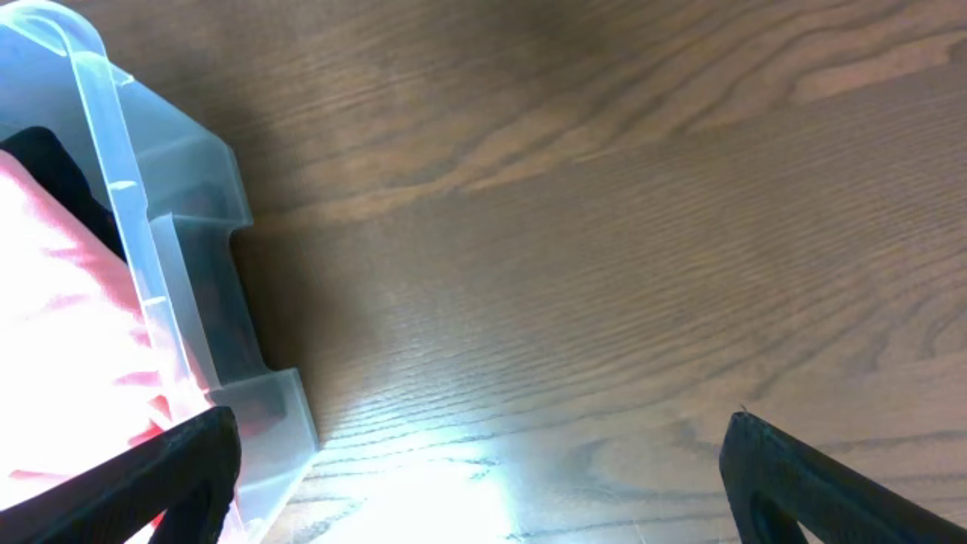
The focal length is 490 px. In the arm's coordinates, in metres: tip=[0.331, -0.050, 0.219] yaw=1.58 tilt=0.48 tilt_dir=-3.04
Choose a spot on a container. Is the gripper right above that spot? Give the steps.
Container: pixel (180, 272)
Spot straight below the gripper: (497, 338)
Error right in the image ≈ -0.139 m
Error up in the image ≈ 0.037 m
Image right, in the arm's axes = (cos(yaw), sin(yaw)) = (cos(1.58), sin(1.58)) = (-0.009, 1.000)
Image up, in the arm's axes = (-sin(yaw), cos(yaw)) = (-1.000, -0.009)
Move = error right × image right + error up × image up = -0.139 × (-0.009, 1.000) + 0.037 × (-1.000, -0.009) = (-0.036, -0.139) m
New position = tip + move = (0.331, -0.050) + (-0.036, -0.139) = (0.295, -0.189) m
Length of the move = √((-0.036)² + (-0.139)²) = 0.144 m
Lined up (within 0.02 m)? 0.144 ≥ 0.02, so no
